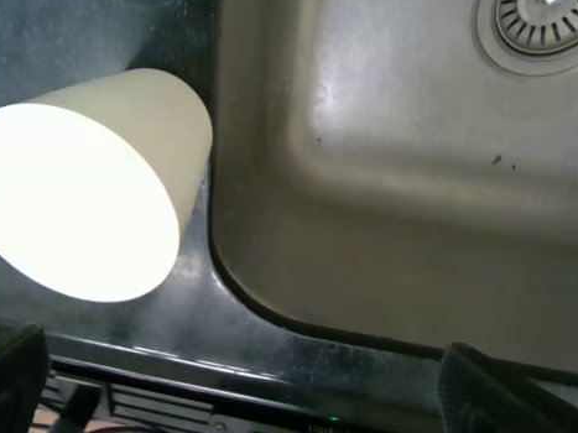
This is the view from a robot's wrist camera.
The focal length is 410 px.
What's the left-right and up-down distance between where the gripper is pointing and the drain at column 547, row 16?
right: 22.6 cm / up: 6.4 cm

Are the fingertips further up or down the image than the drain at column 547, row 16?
down

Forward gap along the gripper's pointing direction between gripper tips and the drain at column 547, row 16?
27.5 cm

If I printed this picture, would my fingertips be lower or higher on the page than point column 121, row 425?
higher

